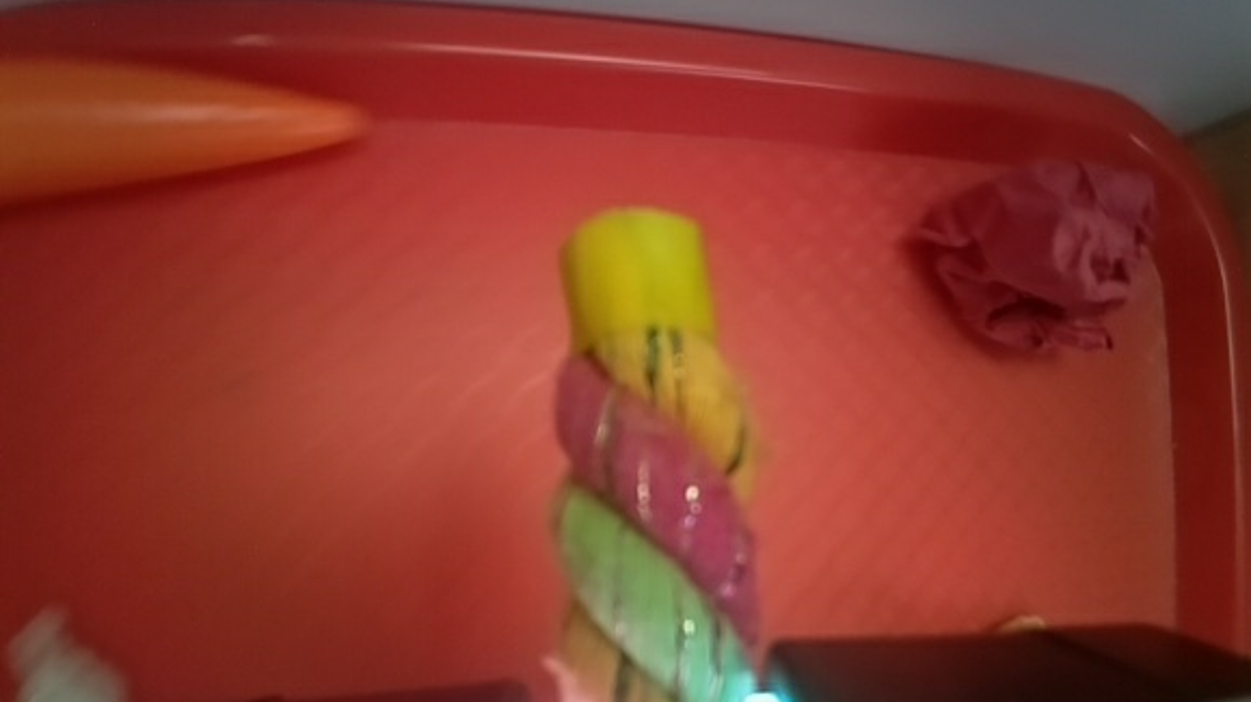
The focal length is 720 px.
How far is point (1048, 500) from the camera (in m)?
0.187
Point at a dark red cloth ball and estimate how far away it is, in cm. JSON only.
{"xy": [1040, 251], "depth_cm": 14.4}
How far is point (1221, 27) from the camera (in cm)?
14.7
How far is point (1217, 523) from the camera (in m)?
0.192
